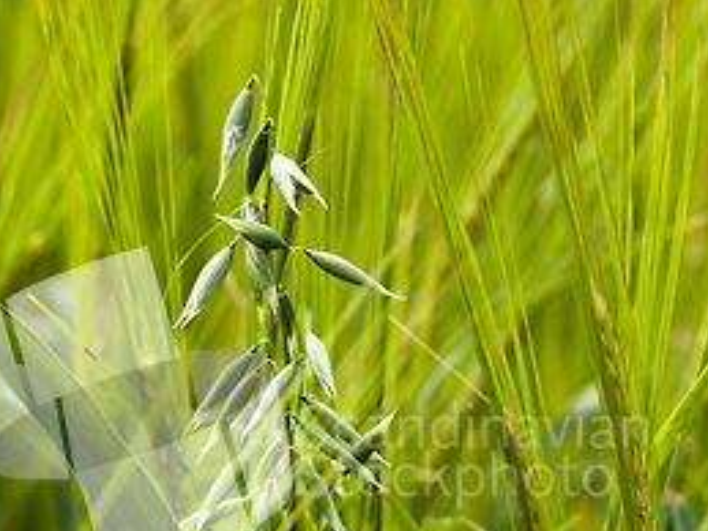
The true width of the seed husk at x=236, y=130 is 0.004 meters.
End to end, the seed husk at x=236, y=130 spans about 0.023 meters.
